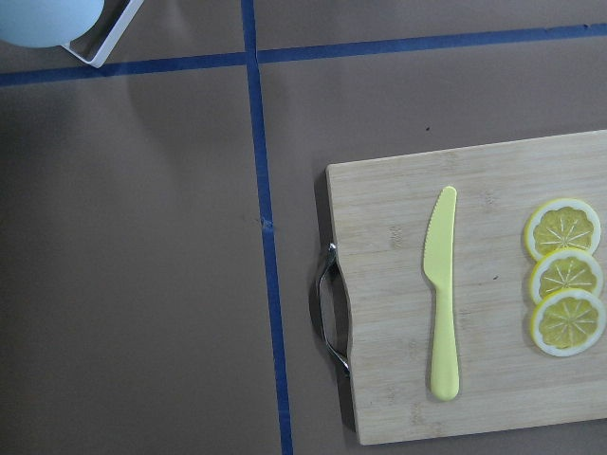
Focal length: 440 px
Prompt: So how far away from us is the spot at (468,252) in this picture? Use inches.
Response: 13.9in

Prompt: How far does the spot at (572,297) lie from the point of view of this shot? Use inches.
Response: 13.9in

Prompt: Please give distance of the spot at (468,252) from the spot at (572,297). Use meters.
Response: 0.092m

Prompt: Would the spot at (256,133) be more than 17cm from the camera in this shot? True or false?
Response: true

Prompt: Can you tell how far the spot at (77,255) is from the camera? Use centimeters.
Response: 36.5cm

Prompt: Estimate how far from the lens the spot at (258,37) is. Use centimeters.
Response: 35.0cm

